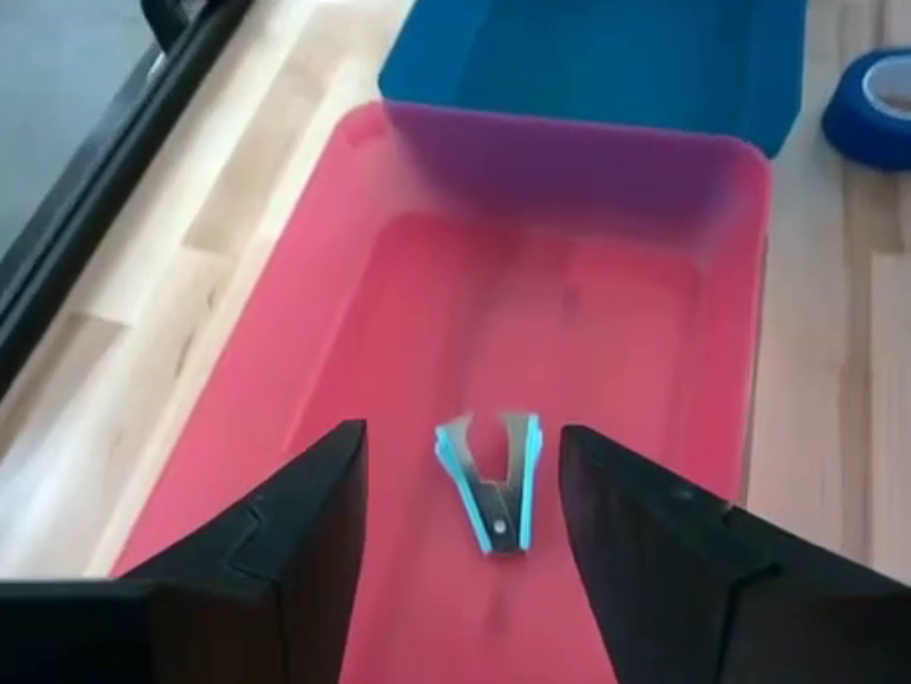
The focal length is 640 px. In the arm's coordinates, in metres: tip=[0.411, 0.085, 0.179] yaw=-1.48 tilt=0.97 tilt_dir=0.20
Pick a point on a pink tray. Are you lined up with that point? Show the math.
Pink tray: pixel (515, 261)
Spot straight below the gripper: (503, 634)
Gap right in the picture: about 0.020 m
Gap up in the picture: about 0.170 m
Picture right, in the arm's axes = (cos(yaw), sin(yaw)) = (cos(-1.48), sin(-1.48)) = (0.091, -0.996)
Picture up, in the arm's axes = (-sin(yaw), cos(yaw)) = (0.996, 0.091)
Move = gap right * picture right + gap up * picture up = 0.020 * (0.091, -0.996) + 0.170 * (0.996, 0.091) = (0.171, -0.004) m
New position = tip + move = (0.411, 0.085) + (0.171, -0.004) = (0.582, 0.081) m
Length of the move = sqrt(0.171^2 + (-0.004)^2) = 0.171 m
Lined up (within 0.02 m)? 0.171 >= 0.02, so no
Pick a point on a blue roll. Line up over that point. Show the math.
Blue roll: pixel (906, 107)
Spot straight below the gripper: (503, 634)
Gap right in the picture: about 0.210 m
Gap up in the picture: about 0.216 m
Picture right, in the arm's axes = (cos(yaw), sin(yaw)) = (cos(-1.48), sin(-1.48)) = (0.091, -0.996)
Picture up, in the arm's axes = (-sin(yaw), cos(yaw)) = (0.996, 0.091)
Move = gap right * picture right + gap up * picture up = 0.210 * (0.091, -0.996) + 0.216 * (0.996, 0.091) = (0.234, -0.190) m
New position = tip + move = (0.411, 0.085) + (0.234, -0.190) = (0.645, -0.105) m
Length of the move = sqrt(0.234^2 + (-0.190)^2) = 0.301 m
Lined up to begin with (within 0.02 m)? 0.301 >= 0.02, so no
